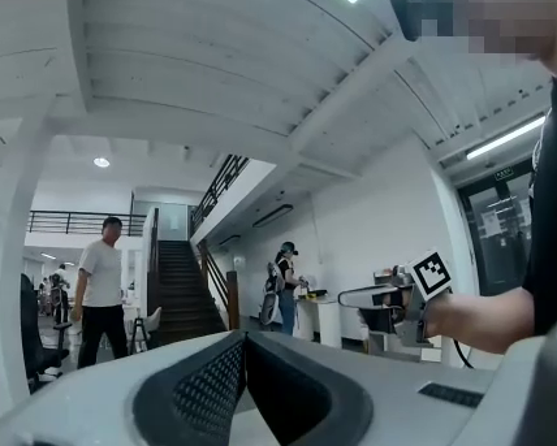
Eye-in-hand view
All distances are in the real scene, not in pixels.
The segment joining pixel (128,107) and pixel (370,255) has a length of 328 centimeters.
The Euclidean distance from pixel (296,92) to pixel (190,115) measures 97 centimeters.
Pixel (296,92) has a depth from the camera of 162 centimeters.
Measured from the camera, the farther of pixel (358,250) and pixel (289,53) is pixel (358,250).
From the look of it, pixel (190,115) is 156 centimeters from the camera.
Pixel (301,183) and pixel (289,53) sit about 222 centimeters from each other.
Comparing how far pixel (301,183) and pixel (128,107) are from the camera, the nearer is pixel (128,107).
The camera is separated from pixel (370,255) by 272 centimeters.
